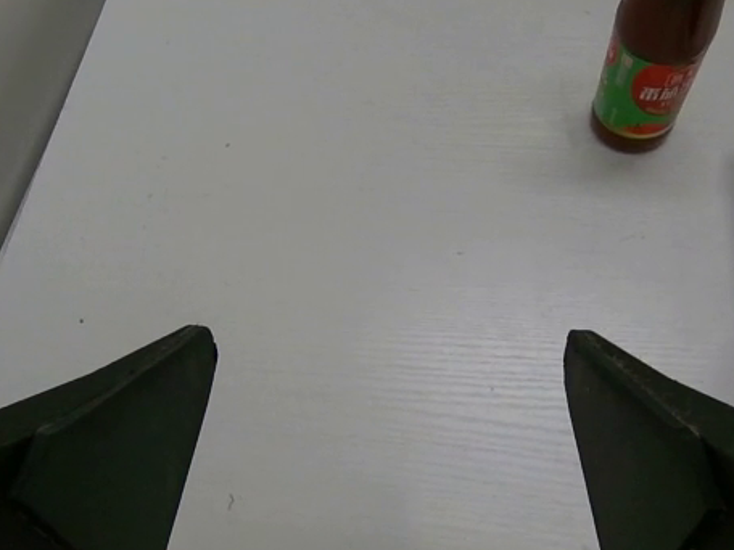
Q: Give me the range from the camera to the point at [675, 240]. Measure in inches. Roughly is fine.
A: Approximately 15 in.
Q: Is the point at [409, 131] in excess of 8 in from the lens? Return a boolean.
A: True
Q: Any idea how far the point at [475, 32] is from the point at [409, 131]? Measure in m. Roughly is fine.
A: I get 0.10 m.
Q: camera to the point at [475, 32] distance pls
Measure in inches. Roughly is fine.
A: The depth is 18 in.
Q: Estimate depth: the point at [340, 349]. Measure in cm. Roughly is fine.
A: Roughly 37 cm from the viewpoint.
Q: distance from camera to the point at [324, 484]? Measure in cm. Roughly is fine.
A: Estimated at 34 cm.
